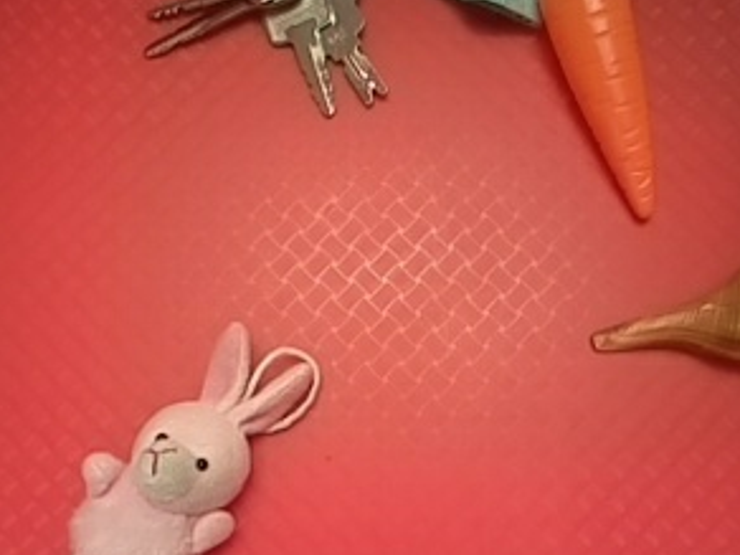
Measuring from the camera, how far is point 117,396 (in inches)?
12.19

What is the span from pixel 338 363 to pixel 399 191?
7.1 cm

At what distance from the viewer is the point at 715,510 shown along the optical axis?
304 millimetres

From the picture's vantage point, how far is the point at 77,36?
1.126ft

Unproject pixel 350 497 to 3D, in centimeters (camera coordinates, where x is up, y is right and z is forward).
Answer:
(-8.0, -0.7, 30.1)

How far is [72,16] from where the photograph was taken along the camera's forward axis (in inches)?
13.58

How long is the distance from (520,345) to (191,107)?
0.16 metres

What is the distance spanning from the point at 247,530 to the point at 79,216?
13.8 centimetres

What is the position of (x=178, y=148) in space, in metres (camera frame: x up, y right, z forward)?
(0.051, -0.075, 0.333)

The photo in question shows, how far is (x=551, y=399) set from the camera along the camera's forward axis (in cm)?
31.2

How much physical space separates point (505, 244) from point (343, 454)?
10.1 centimetres

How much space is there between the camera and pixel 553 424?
0.31 metres

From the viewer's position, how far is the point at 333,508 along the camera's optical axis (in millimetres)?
300

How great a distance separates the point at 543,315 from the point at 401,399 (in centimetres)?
6.2

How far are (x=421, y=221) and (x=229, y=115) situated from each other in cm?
8.6

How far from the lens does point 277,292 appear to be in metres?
0.32

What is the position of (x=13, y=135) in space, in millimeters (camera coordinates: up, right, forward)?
(57, -141, 333)

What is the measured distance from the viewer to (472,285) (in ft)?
1.05
